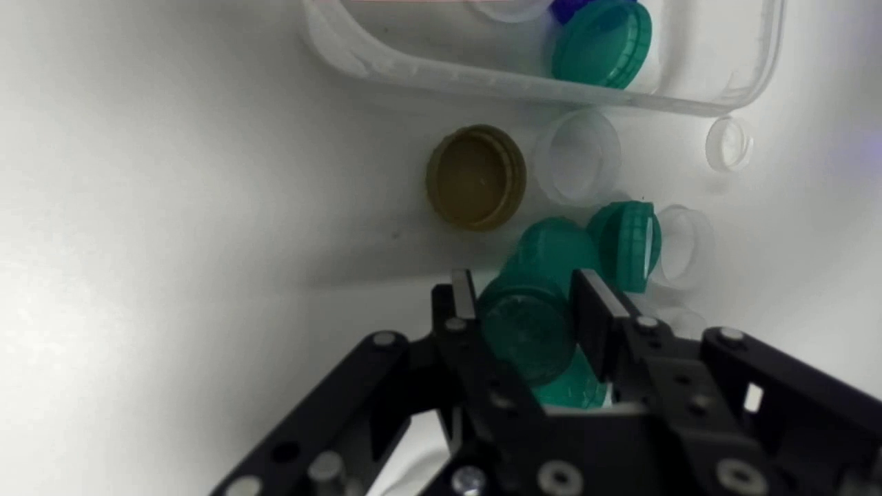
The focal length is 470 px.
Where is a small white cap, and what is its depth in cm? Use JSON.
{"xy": [577, 153], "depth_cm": 20.8}
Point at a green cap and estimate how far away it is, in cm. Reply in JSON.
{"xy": [601, 49], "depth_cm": 18.8}
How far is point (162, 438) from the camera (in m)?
0.151
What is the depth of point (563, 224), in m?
0.198
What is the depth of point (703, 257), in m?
0.255
